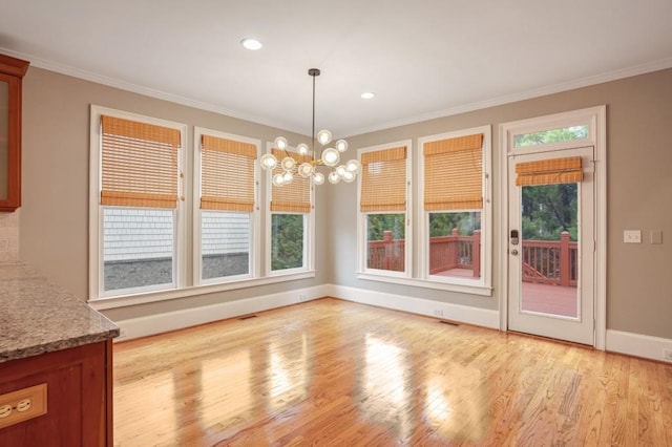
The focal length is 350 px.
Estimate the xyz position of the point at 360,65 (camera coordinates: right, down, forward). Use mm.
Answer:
(245, -1571, 3498)

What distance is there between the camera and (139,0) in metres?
2.50

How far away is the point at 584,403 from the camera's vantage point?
2613 mm

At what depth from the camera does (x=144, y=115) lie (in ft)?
13.4

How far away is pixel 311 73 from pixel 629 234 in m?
3.64

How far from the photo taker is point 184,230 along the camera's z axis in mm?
4449

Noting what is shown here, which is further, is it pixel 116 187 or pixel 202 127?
pixel 202 127

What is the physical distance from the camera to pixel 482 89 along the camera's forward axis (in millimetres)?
4098

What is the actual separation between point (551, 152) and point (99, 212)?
5.09 meters

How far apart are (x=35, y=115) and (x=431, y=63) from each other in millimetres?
3863

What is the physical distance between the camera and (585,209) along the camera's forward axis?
385 centimetres

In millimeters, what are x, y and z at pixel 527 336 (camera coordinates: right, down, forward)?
(2264, 1334, 4156)

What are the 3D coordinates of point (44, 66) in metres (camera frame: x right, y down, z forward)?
(-2.83, -1.52, 3.41)

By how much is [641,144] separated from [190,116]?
505 centimetres

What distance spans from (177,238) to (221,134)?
152 cm

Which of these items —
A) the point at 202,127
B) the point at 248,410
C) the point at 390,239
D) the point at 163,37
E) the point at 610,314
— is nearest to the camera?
the point at 248,410

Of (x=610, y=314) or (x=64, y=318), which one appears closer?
(x=64, y=318)

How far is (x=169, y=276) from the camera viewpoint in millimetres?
4383

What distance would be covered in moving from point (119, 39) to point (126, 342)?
119 inches

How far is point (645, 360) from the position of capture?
11.2ft

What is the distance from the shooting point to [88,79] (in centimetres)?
368

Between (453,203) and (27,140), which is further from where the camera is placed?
(453,203)

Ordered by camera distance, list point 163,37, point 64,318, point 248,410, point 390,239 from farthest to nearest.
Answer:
point 390,239
point 163,37
point 248,410
point 64,318
